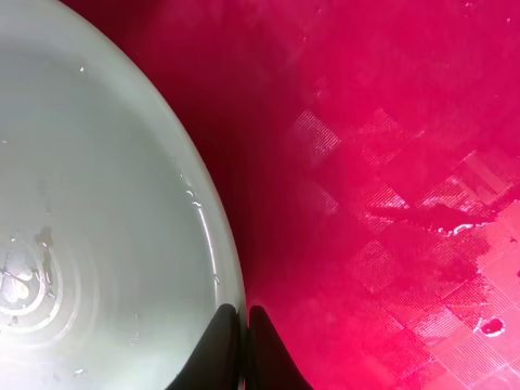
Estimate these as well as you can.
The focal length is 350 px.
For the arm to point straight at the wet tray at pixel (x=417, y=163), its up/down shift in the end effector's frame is 41 mm up.
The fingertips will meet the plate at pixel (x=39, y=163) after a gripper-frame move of 66 mm left, 33 mm up and 36 mm forward.
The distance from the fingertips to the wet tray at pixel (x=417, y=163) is 63 mm.
